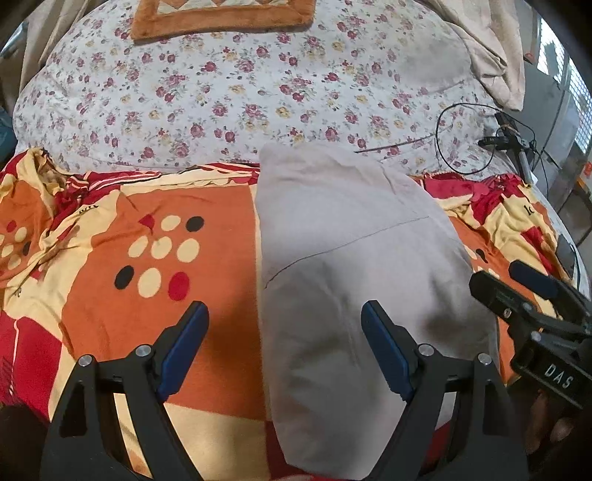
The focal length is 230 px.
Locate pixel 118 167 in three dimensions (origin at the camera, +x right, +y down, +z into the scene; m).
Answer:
(-0.358, -0.160, 0.375)

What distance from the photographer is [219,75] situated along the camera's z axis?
35.2cm

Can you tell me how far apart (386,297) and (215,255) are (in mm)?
183

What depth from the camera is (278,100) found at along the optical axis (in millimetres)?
376

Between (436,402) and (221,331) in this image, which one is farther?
(221,331)

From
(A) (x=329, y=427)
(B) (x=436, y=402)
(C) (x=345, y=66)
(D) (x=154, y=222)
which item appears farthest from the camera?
(C) (x=345, y=66)

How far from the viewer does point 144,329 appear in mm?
177

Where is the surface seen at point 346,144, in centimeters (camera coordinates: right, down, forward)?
(12.2, -19.7, 41.5)

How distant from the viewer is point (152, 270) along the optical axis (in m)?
0.225

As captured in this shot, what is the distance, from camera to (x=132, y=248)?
0.244 metres

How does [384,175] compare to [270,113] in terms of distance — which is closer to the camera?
[384,175]

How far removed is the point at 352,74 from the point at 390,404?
0.561 metres

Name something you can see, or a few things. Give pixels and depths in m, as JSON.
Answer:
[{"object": "grey garment", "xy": [343, 259], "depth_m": 0.173}, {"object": "floral quilt", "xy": [229, 85], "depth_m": 0.362}]

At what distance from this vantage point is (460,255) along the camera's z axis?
0.174 metres

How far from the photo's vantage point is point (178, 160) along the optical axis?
39.2 cm

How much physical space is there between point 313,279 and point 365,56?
0.513 m

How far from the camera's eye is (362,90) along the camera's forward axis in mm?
398
